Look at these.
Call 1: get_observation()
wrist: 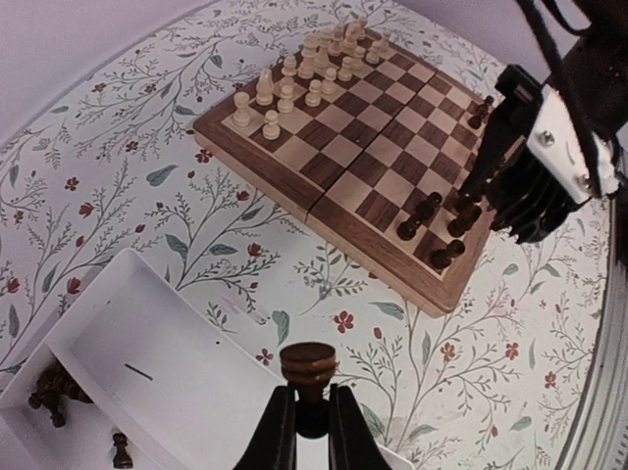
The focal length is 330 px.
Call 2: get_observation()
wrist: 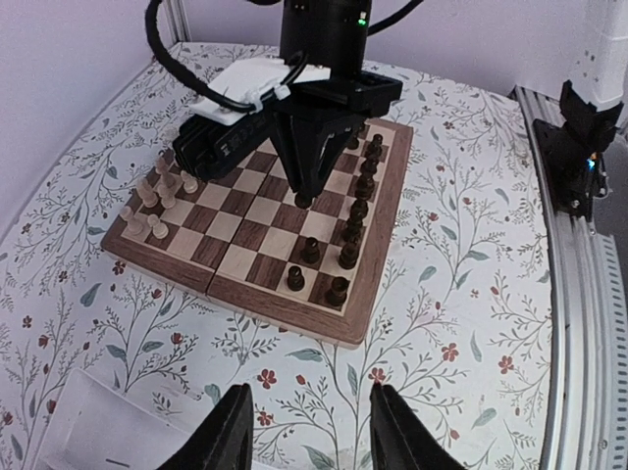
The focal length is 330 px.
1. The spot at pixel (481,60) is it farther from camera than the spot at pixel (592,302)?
Yes.
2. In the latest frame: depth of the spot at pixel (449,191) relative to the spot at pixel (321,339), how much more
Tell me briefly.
About 10.3cm.
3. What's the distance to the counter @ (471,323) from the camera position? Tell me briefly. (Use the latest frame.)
Roughly 29.4cm from the viewpoint.
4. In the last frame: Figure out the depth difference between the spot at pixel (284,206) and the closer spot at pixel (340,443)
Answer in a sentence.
That's about 9.8cm.
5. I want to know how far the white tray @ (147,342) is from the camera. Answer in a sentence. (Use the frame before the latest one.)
Its depth is about 22.7cm.
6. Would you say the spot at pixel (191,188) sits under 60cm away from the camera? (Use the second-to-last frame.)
Yes.
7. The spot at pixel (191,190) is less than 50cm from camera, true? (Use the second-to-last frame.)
Yes.
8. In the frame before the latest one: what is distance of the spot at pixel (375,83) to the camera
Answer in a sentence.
Its depth is about 35.0cm.
